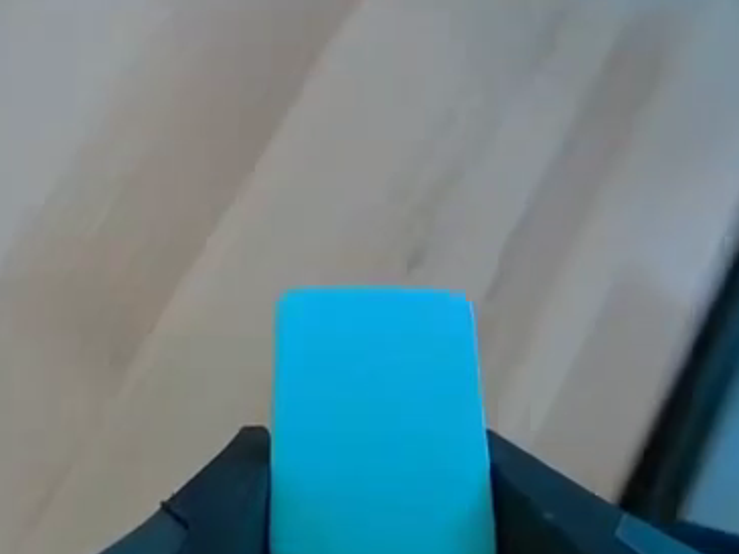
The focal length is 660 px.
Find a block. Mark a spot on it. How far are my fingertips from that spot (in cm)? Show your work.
Where the fingertips would meet: pixel (370, 463), depth ≈ 11.0 cm
Block: pixel (381, 492), depth ≈ 8.9 cm
Ahead = object depth - fingertip depth = 8.9 - 11.0 = -2.1 cm
Right of the fingertips ≈ 0.0 cm
Down from the fingertips ≈ 0.1 cm
Total distance = √(ahead² + right² + down²) = √((-2.1)² + 0.0² + 0.1²) = 2.1 cm
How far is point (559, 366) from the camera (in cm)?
26.0
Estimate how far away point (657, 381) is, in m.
0.276
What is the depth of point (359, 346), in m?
0.099
